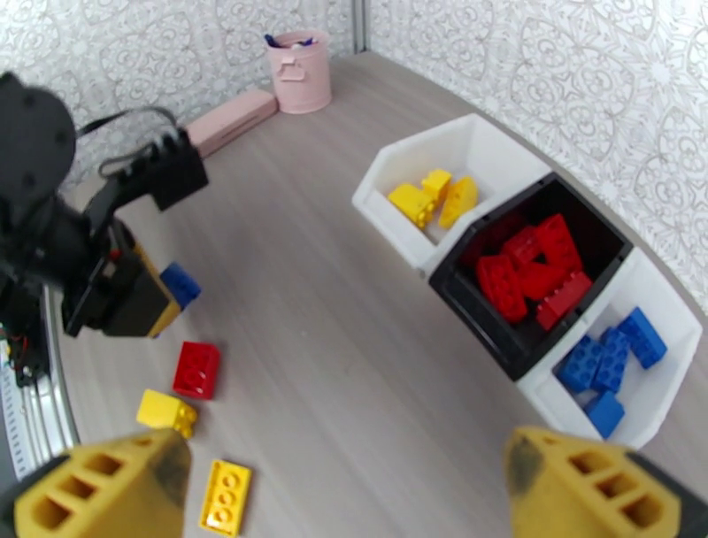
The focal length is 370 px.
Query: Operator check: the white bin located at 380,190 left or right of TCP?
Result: right
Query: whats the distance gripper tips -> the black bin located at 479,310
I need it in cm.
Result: 23.1 centimetres
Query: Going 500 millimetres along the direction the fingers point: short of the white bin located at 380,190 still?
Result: no
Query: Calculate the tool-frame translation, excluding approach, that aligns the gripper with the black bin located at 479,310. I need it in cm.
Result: right by 10.5 centimetres, down by 7.8 centimetres
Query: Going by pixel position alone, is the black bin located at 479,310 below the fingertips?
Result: no
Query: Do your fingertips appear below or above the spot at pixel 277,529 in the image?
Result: above
